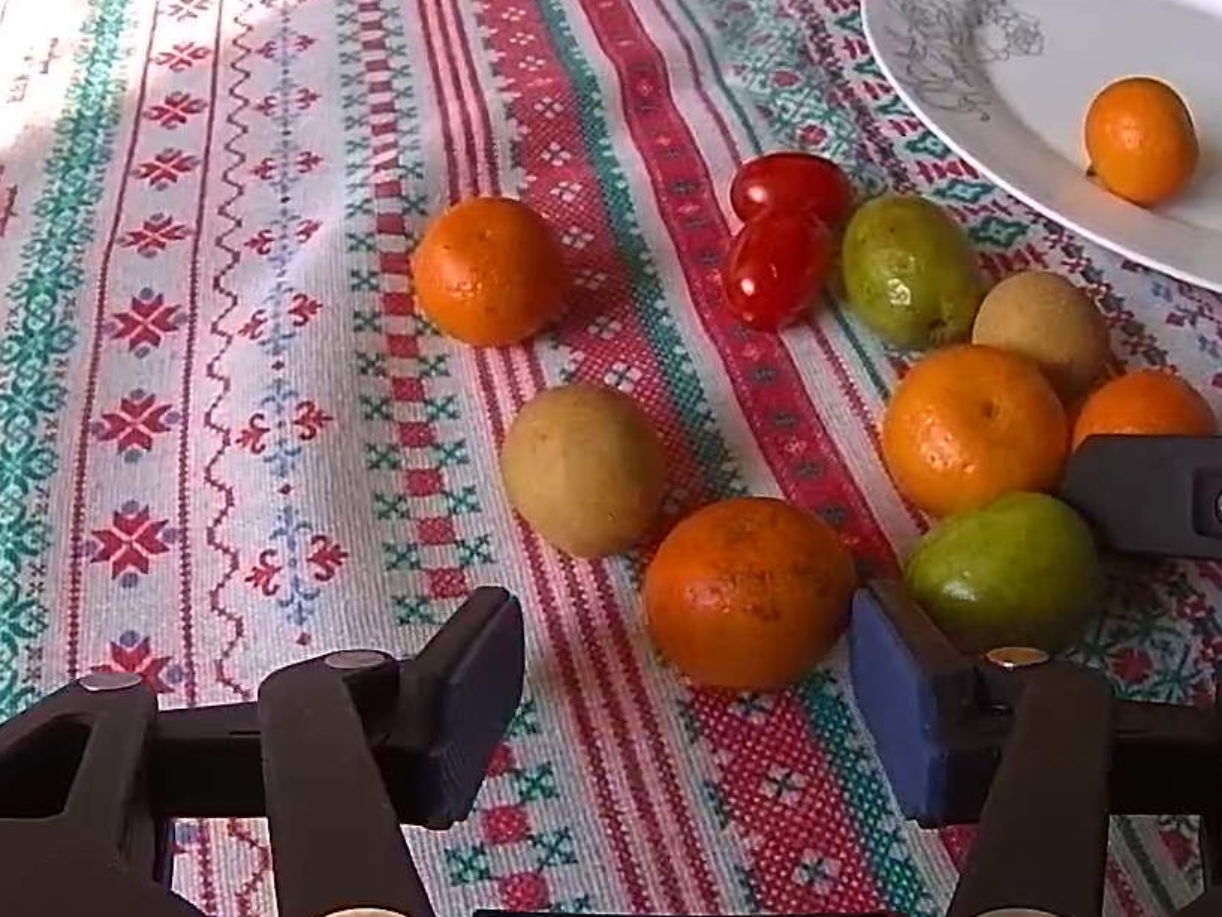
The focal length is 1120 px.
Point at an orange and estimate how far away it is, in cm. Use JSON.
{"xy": [749, 589], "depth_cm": 15.7}
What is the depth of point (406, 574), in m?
0.18
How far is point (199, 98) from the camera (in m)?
0.28
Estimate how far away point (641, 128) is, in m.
0.28
